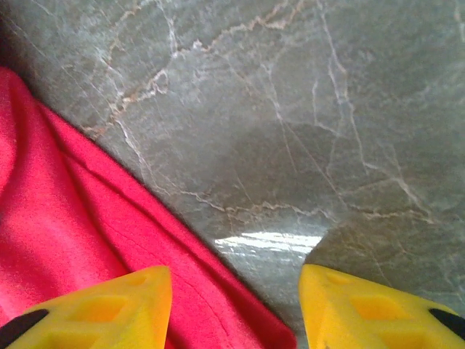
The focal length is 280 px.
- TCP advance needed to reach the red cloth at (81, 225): 22 mm
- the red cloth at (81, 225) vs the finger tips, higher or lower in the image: higher
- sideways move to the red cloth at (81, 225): left by 61 mm
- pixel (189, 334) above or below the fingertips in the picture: below
